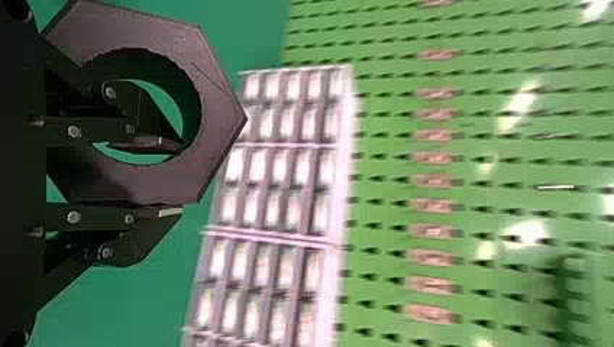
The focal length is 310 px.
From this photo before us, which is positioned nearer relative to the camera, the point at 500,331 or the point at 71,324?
the point at 71,324

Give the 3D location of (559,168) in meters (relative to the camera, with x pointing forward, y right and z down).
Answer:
(0.563, 0.457, -0.014)

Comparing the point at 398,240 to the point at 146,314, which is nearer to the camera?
the point at 146,314

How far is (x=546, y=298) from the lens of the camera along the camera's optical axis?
1.682ft

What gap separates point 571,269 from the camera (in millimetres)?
490

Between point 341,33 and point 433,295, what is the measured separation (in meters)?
0.64

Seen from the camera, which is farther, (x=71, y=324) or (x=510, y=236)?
(x=510, y=236)

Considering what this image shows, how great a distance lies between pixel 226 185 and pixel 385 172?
1.054 ft

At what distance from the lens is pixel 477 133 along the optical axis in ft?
2.04

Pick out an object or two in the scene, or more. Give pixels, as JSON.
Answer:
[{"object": "nut", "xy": [217, 114]}]

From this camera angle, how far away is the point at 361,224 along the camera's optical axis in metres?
0.63

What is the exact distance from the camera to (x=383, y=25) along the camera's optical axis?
0.76 metres

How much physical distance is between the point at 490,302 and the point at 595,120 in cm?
38.8

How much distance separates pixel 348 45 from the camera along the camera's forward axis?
779mm

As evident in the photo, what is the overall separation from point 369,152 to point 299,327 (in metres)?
0.38

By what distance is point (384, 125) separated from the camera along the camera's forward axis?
683 mm

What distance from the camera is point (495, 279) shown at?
54.0 centimetres

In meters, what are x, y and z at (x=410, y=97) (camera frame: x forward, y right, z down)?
(0.685, 0.224, -0.173)
